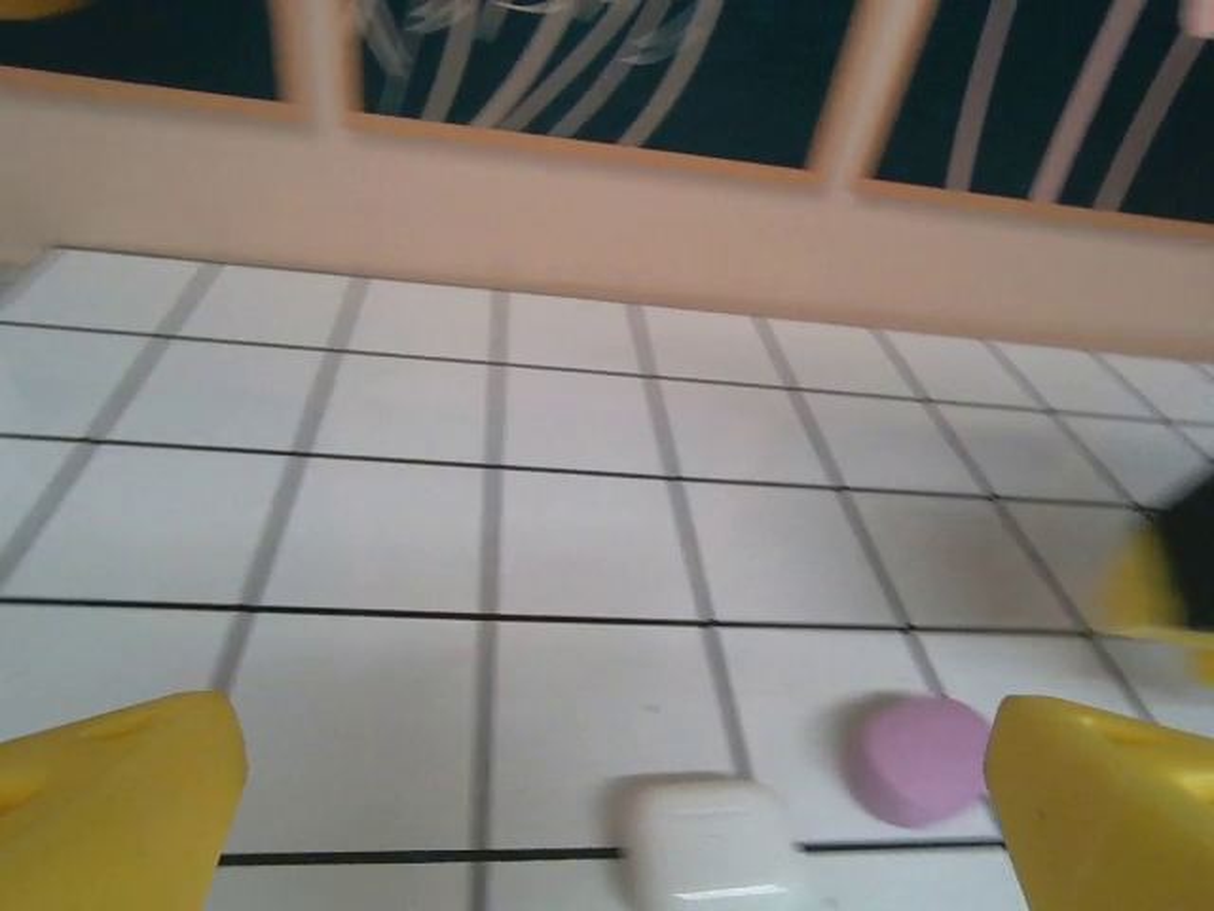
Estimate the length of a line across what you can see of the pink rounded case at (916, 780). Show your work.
Physical span: about 4.9 cm
Opposite edges: (916, 697), (916, 828)
Span in pixels = 828 - 697 = 131 px
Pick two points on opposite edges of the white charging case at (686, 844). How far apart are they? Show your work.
Physical span: about 5.9 cm
Opposite edges: (623, 844), (791, 844)
Span in pixels = 791 - 623 = 168 px
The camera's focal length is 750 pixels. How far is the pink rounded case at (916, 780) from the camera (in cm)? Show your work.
Depth = focal length * physical span / span in pixels = 750 * 4.9 / 131 = 28.1 cm
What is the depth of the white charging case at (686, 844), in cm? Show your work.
Depth = focal length * physical span / span in pixels = 750 * 5.9 / 168 = 26.3 cm
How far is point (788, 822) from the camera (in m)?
0.28
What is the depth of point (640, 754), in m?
0.29
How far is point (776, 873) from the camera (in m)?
0.25
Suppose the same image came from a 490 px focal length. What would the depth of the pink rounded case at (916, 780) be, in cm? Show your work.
Depth = focal length * physical span / span in pixels = 490 * 4.9 / 131 = 18.3 cm
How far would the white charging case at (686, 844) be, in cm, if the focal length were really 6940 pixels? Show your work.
Depth = focal length * physical span / span in pixels = 6940 * 5.9 / 168 = 243.7 cm
